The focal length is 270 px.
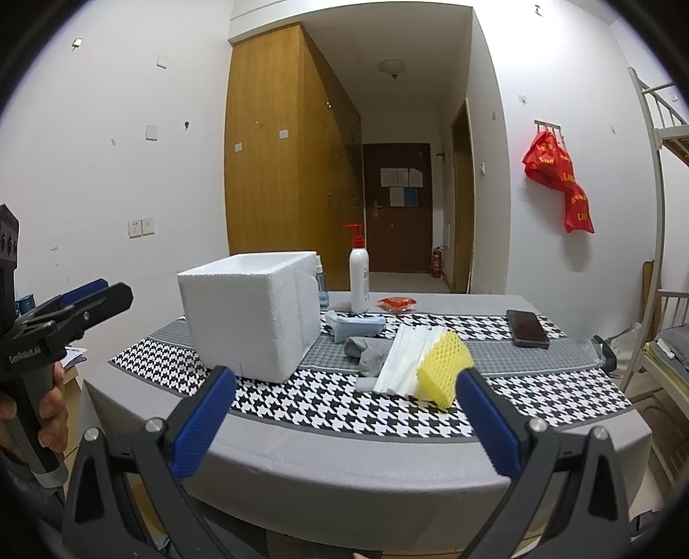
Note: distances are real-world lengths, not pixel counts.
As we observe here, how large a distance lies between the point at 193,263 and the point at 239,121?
106.3 centimetres

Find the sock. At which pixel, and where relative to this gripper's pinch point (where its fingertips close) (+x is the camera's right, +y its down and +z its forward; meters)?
[370, 351], offset (0.037, 0.050, 0.256)

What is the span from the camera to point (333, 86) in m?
2.085

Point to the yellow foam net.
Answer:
(444, 370)

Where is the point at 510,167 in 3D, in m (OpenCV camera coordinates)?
(0.926, -0.705, 1.142)

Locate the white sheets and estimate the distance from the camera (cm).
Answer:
(409, 361), 34.4 cm

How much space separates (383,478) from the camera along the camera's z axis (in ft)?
0.662

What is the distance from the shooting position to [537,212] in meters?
1.169

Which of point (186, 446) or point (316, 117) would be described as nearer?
point (186, 446)

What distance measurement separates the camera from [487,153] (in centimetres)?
148.4

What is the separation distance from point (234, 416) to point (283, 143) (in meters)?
1.670

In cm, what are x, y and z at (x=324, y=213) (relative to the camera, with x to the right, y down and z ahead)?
(-17.0, -66.1, 213.3)

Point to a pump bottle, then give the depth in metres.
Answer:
(360, 280), 0.582 metres

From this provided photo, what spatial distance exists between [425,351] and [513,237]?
4.262ft

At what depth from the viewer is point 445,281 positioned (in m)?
3.574

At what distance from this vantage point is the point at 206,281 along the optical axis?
1.083ft

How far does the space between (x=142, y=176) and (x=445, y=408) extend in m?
1.548

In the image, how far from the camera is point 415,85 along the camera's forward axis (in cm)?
237.5

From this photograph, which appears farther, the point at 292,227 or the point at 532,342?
the point at 292,227

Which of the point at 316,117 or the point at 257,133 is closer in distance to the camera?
the point at 257,133

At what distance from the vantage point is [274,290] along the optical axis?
31.8cm
